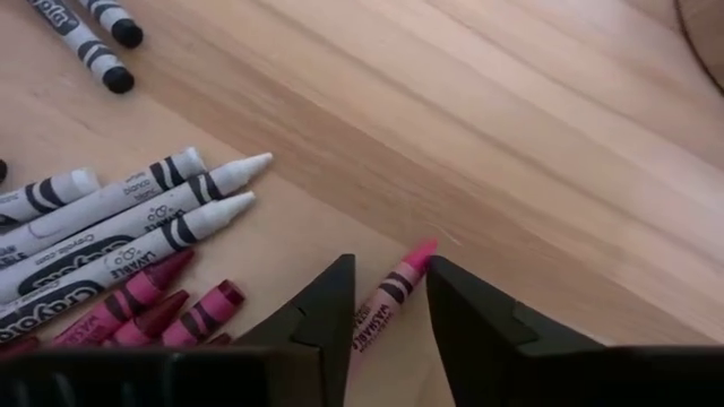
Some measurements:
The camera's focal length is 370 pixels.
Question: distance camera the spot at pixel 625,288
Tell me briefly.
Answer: 121 millimeters from the camera.

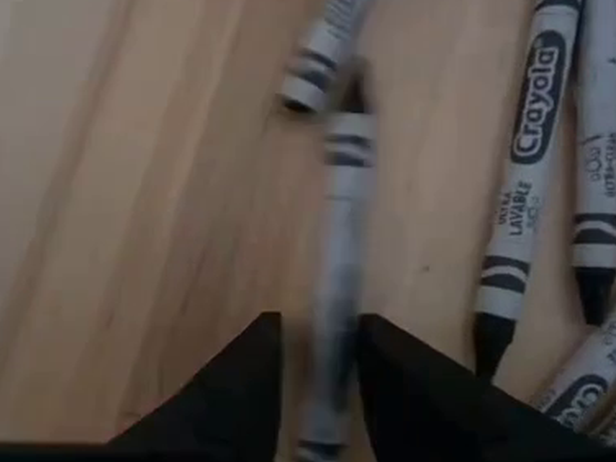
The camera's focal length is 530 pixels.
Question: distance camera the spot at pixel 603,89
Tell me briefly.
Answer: 108 millimeters from the camera.

